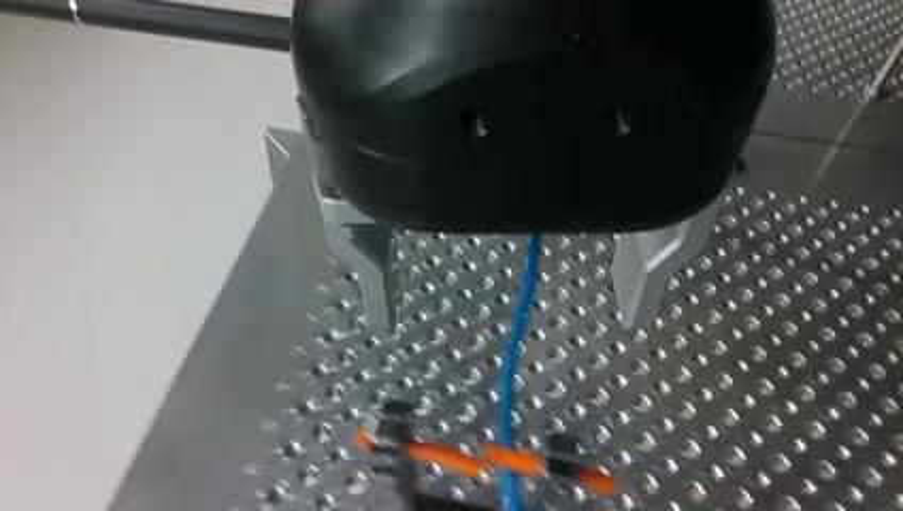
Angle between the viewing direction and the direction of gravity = 46 degrees
